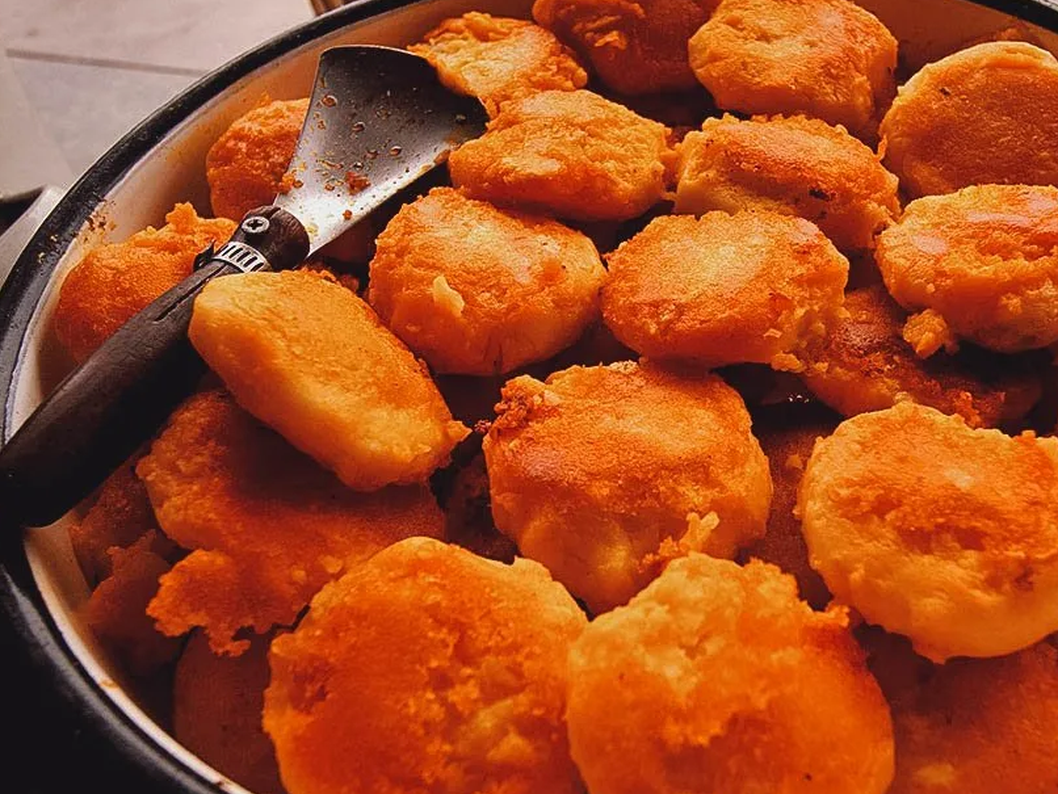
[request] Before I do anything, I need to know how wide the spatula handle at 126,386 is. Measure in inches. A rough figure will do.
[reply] approximately 1 inch
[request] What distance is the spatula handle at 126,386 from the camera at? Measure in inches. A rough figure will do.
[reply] approximately 15 inches
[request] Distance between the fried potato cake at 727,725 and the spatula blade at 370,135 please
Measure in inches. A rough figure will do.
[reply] approximately 9 inches
